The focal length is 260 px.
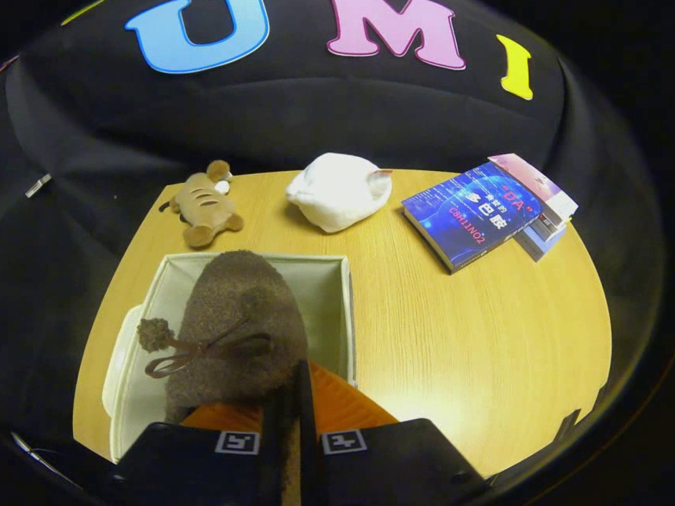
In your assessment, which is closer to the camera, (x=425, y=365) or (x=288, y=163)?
(x=425, y=365)

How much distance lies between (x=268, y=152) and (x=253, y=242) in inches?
12.45

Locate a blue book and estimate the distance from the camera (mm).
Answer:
(472,212), 418 mm

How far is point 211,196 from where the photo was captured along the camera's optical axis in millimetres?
457

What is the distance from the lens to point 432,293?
384mm

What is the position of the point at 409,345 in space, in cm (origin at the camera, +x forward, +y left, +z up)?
(33.0, -10.5, -14.5)

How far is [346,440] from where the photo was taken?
62 millimetres

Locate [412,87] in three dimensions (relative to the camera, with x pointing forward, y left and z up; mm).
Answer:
(471, -202, 446)

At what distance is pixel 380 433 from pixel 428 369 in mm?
290

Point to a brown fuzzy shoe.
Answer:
(241, 322)

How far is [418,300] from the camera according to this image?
37.7cm

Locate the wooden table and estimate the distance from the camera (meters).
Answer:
[488, 338], 0.329 meters

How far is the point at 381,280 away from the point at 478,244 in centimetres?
18.0

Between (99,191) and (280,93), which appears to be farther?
(99,191)

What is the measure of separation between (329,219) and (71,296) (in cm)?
84.7

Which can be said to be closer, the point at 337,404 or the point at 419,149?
the point at 337,404

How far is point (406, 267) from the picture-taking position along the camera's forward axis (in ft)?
1.36

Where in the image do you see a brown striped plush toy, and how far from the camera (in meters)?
(202, 201), 0.442 meters

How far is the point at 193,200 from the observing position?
445 millimetres

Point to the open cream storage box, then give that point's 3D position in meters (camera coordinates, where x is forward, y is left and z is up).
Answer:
(348, 307), at (0.204, -0.010, -0.050)

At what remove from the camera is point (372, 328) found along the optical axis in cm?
34.7

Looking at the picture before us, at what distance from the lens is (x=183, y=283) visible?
0.25 m
